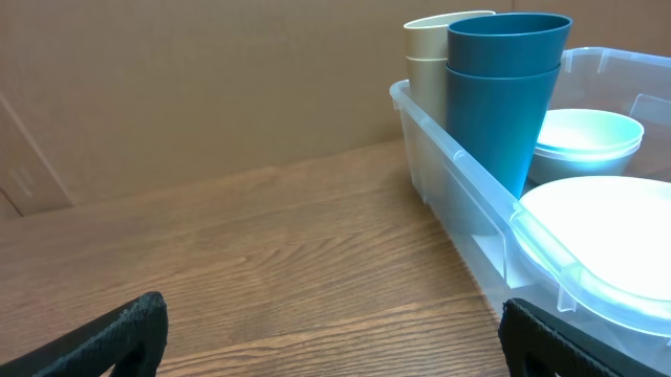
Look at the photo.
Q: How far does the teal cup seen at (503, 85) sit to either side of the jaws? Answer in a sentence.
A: The left-right offset of the teal cup with respect to the end effector is 12.6 cm right.
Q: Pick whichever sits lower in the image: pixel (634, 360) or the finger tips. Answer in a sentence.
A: Pixel (634, 360) is lower in the image.
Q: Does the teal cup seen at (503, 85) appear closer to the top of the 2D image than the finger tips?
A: Yes.
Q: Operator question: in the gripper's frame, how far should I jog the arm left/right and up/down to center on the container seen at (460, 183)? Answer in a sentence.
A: The in-plane displacement from the gripper axis to the container seen at (460, 183) amounts to 9.1 cm right and 3.3 cm down.
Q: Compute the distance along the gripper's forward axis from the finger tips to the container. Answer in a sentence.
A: The approach-axis offset between the TCP and the container is 15.3 cm.
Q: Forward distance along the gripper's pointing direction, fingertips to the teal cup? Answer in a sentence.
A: The remaining forward travel before the fingers are even with the teal cup is 19.3 cm.
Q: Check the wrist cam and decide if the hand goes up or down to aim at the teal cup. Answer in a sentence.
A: To point straight at the teal cup, the robot's hand shifts in its camera picture up.
